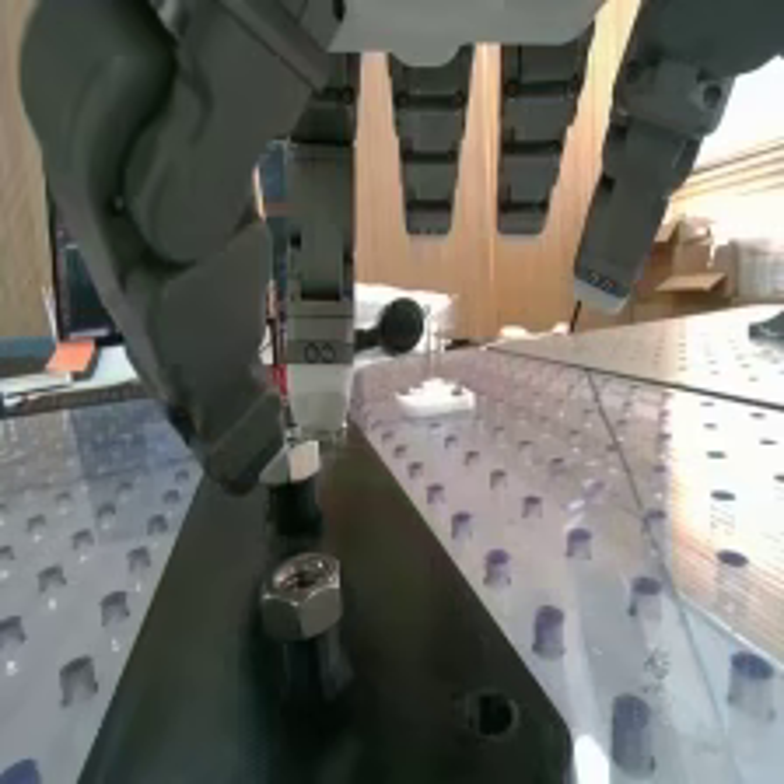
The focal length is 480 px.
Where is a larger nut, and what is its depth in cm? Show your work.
Pixel: (302, 600)
Opposite edges: (302, 554), (302, 638)
Span in pixels = 638 − 554 = 84 px
True span ≈ 1.3 cm
Distance = focal length × true span / span in pixels = 480 × 1.3 / 84 = 7.4 cm
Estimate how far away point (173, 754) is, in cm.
7.3
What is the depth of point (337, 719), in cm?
7.6
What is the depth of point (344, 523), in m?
0.14
